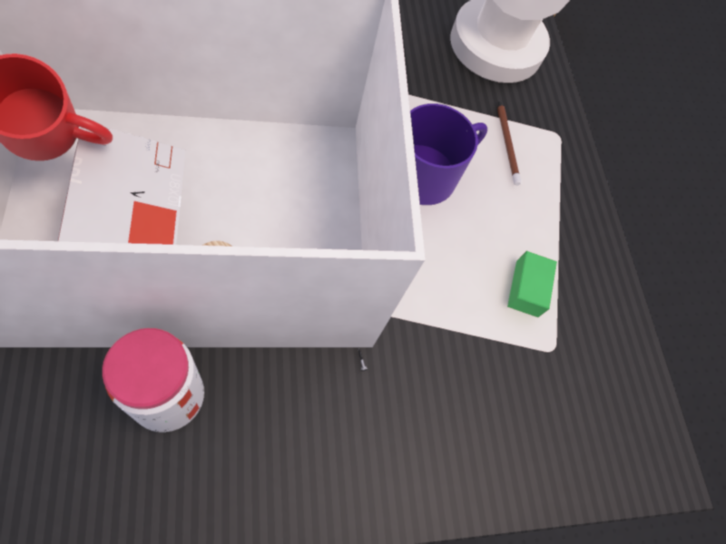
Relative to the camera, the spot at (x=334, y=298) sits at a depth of 0.466 metres.
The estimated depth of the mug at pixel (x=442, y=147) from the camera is 0.714 metres.
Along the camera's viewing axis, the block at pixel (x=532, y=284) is 0.631 metres out.
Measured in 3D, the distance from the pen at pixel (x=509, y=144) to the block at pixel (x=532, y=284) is 0.214 metres.
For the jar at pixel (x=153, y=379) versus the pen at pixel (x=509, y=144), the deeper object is the pen.
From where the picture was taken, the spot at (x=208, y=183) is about 0.650 metres away.
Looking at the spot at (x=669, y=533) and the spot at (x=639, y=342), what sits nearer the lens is the spot at (x=639, y=342).
